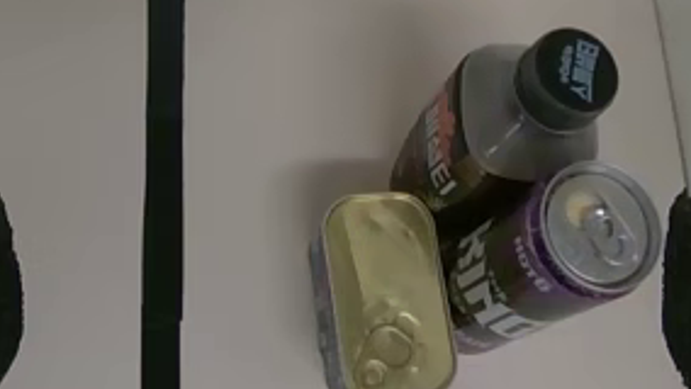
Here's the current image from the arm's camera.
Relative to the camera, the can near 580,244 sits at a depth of 37.8 cm.
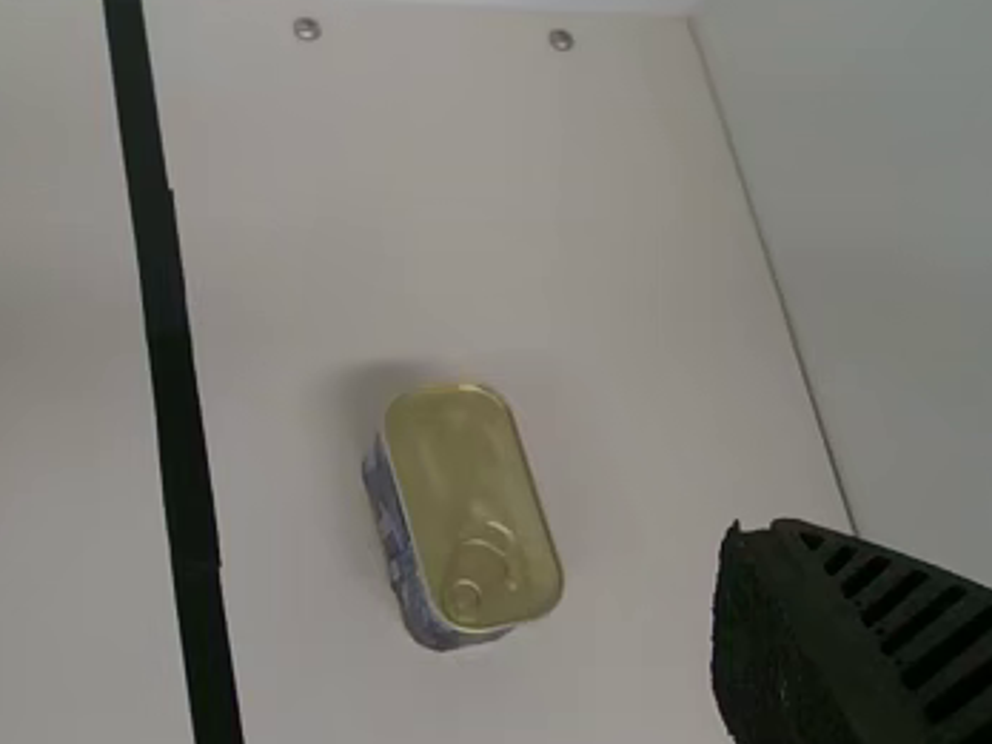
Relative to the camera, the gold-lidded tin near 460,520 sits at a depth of 43.0 cm.
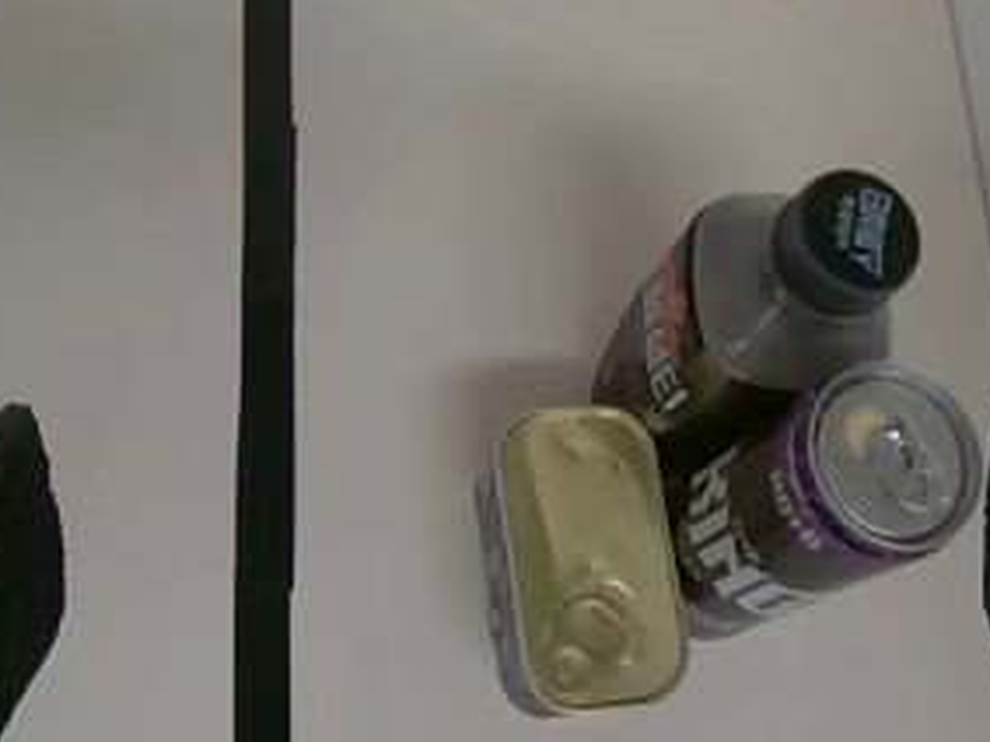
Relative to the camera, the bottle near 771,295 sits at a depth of 40.4 cm.
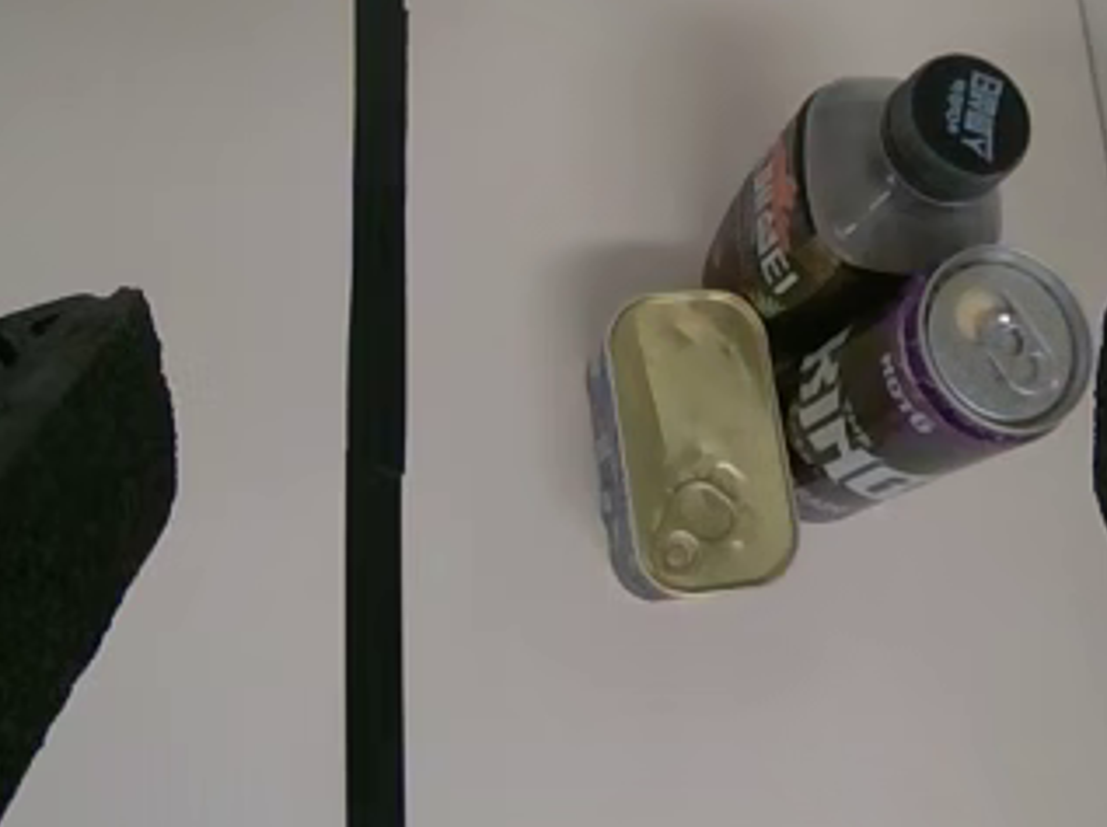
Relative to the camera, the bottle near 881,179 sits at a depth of 40.4 cm.
